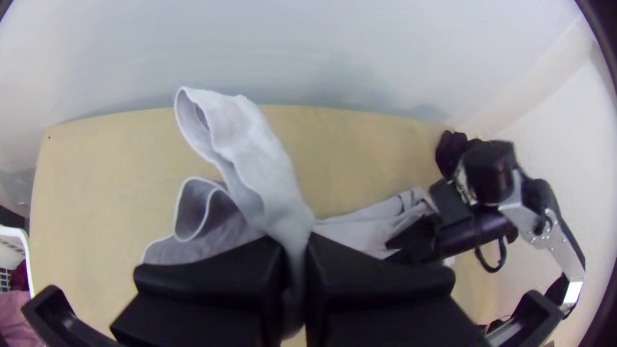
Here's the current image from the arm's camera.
Point (x=349, y=18) closer than 10 centimeters to the lens? No.
point (x=321, y=9) vs point (x=368, y=185), which is further away Point (x=368, y=185).
Which is closer: point (x=178, y=45), point (x=333, y=42)? Point (x=178, y=45).
